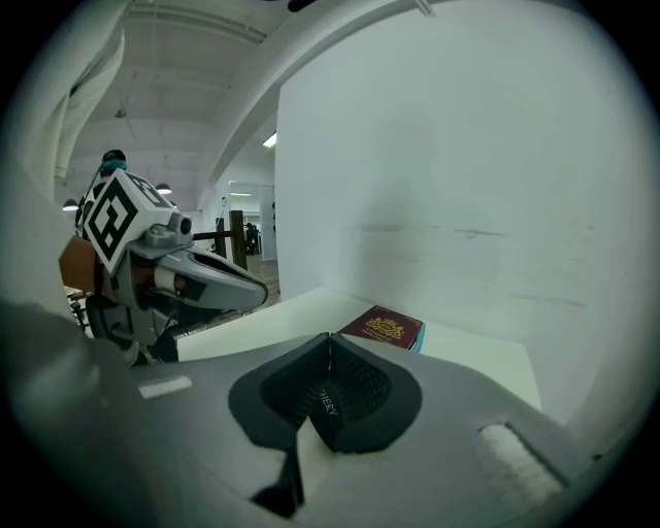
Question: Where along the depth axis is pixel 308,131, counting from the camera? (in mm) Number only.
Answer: 611

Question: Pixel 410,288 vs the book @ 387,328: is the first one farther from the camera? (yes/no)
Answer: yes

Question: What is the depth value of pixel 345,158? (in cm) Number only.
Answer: 52

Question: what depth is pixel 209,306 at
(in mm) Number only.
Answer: 115

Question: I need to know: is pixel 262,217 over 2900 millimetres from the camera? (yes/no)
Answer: yes

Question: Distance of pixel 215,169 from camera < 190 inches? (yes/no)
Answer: yes

